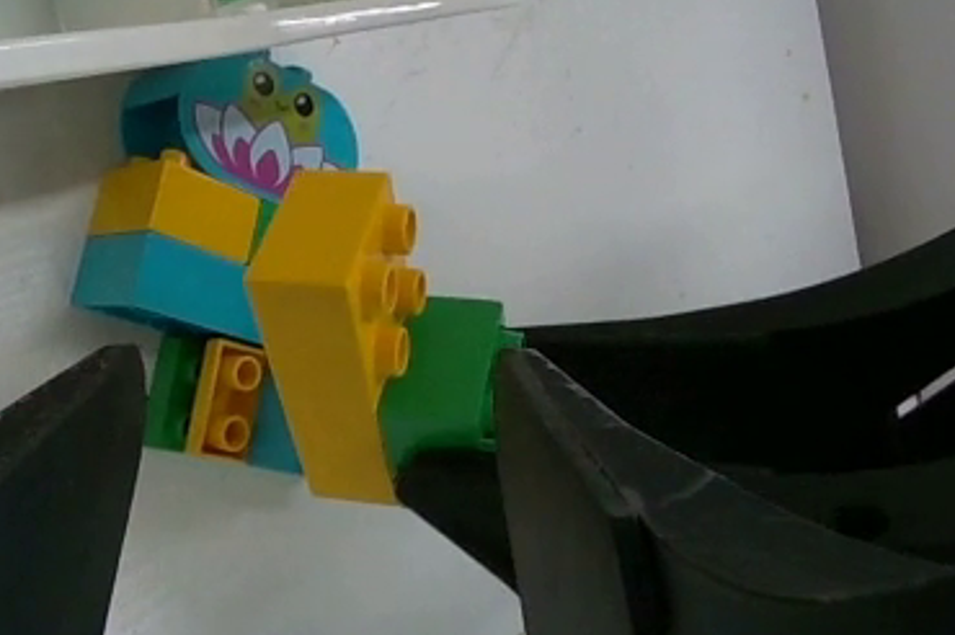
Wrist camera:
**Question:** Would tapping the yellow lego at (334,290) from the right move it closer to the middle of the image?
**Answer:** no

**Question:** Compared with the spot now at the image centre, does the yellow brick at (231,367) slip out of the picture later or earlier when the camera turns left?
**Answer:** later

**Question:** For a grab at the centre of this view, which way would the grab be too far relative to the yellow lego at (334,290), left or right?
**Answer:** right

